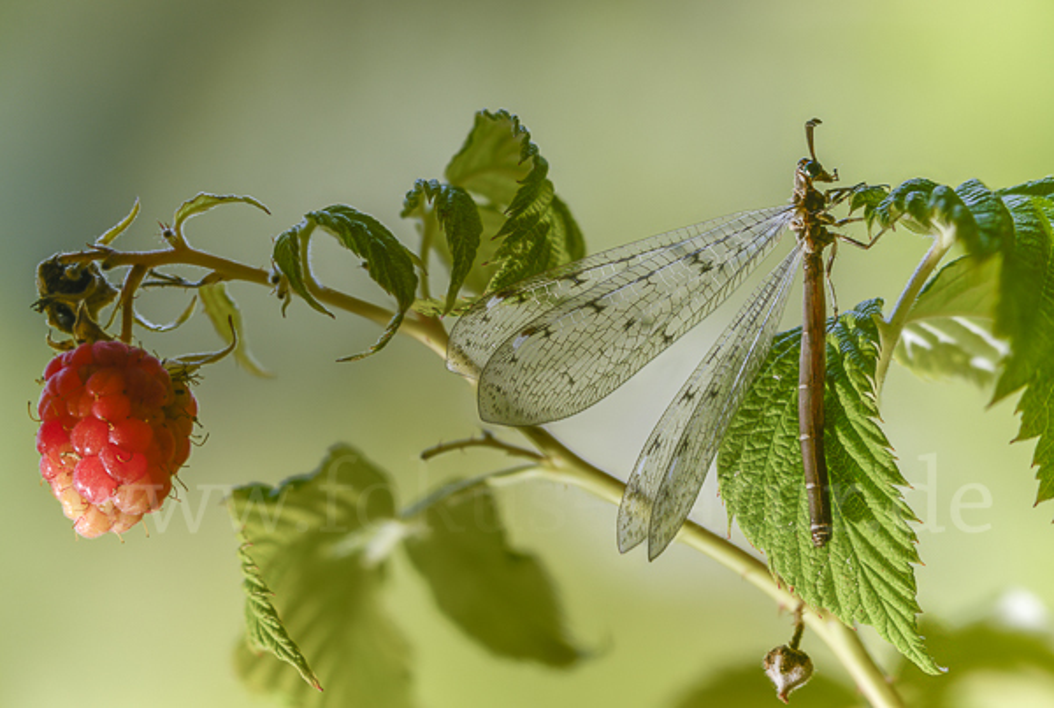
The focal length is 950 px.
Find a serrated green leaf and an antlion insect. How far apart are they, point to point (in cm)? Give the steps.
Serrated green leaf: pixel (854, 487), depth ≈ 7.1 cm
Antlion insect: pixel (640, 322), depth ≈ 8.2 cm
Difference across the image ≈ 1.9 cm
Depth difference = 8.2 − 7.1 = 1.1 cm
Straight-line distance = √(difference across the image² + depth difference²) = √(1.9² + 1.1²) = 2.2 cm
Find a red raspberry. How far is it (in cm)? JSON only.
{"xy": [111, 434], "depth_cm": 6.9}
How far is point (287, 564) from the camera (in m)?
0.10
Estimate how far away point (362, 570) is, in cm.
10.9
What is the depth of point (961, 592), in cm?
11.2
